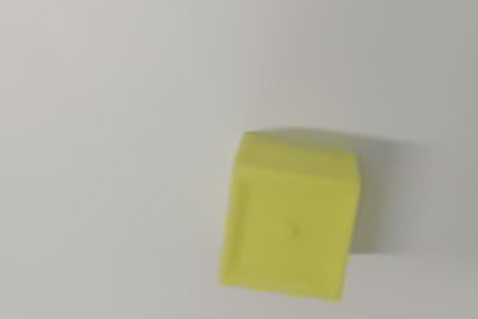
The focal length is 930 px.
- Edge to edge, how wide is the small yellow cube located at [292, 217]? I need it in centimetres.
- It measures about 5.3 centimetres.
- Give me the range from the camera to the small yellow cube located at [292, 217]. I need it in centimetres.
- The camera is 38.5 centimetres from the small yellow cube located at [292, 217].
